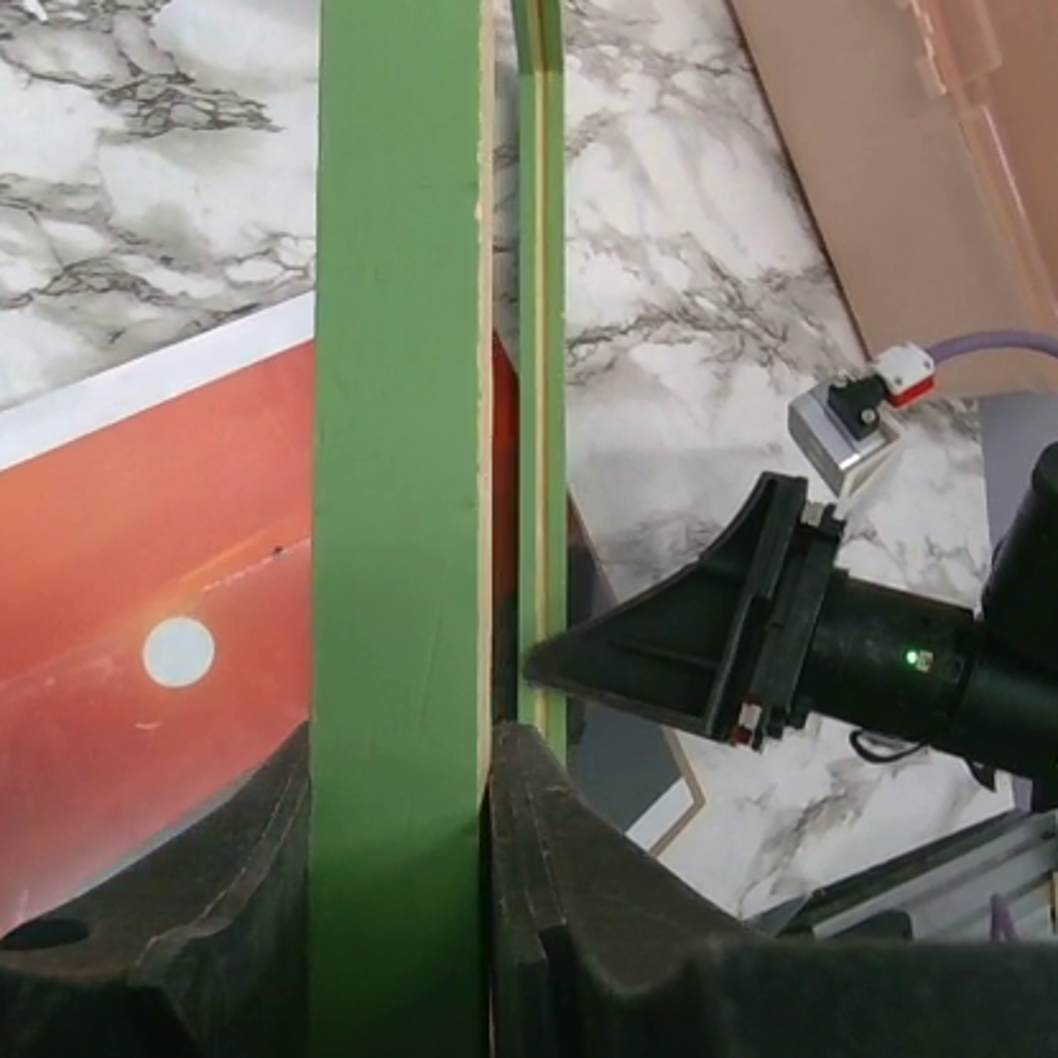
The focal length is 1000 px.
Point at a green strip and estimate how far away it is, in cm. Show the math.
Position in the image: (401, 307)
Opposite edges: (314, 611), (488, 612)
Size in the image = sqrt((488 - 314)**2 + (612 - 611)**2) = 174 px
Actual size ~ 2.0 cm
Depth = focal length * actual size / size in the image = 1000 * 2.0 / 174 = 11.5 cm
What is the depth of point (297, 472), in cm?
38.6
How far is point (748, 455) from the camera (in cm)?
55.9
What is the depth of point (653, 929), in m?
0.075
